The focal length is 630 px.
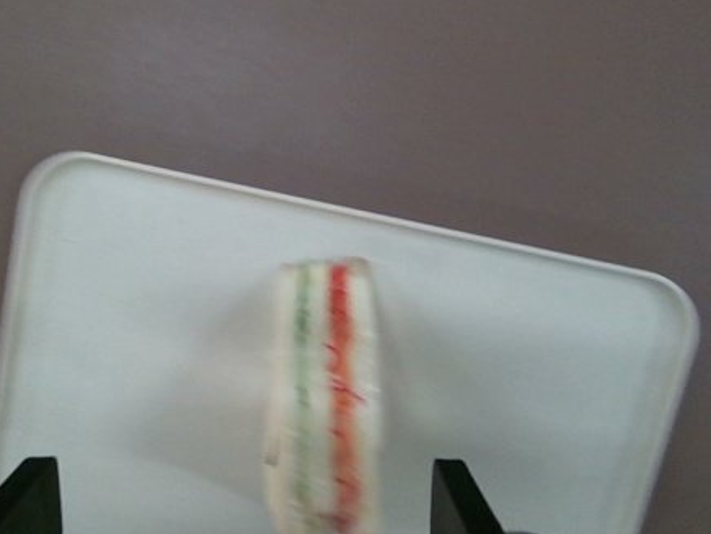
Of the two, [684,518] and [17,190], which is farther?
[684,518]

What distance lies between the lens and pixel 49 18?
1.087ft

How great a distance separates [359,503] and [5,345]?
0.226m

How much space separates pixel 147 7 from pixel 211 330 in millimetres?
182

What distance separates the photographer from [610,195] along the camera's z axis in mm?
363

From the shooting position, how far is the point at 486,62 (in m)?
0.349

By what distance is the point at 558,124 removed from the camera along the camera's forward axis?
356 mm

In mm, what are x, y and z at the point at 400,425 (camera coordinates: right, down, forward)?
(25, 92, 371)

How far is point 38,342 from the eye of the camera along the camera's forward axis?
13.83 inches

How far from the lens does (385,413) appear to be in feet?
1.214

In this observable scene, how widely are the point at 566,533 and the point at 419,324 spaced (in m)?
0.154

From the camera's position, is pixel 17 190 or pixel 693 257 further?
pixel 693 257

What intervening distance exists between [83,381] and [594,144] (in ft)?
1.044

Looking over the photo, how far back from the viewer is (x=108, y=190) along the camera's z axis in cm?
34.3

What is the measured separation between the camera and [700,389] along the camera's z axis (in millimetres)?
380

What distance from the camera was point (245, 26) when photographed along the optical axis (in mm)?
339

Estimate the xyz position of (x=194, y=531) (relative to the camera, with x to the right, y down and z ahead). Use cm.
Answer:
(-9.7, 15.9, 37.3)

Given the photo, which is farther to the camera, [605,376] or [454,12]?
[605,376]

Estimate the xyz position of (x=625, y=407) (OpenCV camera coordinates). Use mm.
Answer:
(154, 81, 377)

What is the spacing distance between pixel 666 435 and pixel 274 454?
0.235m

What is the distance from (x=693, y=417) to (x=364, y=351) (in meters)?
0.205
